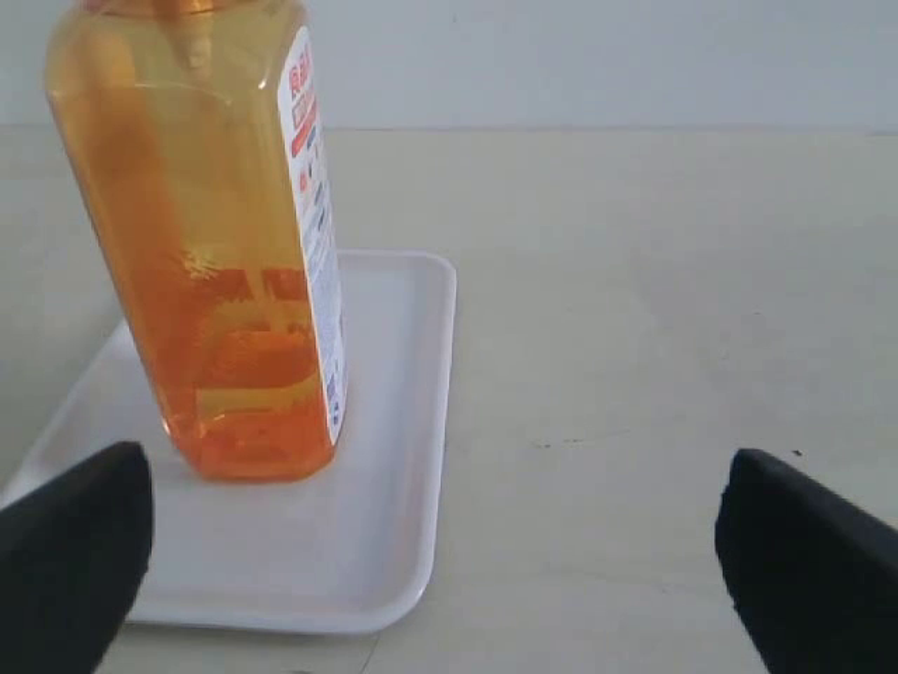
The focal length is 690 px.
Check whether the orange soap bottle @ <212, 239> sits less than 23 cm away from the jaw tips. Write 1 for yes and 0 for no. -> 1
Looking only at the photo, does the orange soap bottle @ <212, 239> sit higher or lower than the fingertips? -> Higher.
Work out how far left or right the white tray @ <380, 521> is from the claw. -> 27 mm left.
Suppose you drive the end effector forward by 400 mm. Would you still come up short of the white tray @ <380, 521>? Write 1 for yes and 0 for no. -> 0
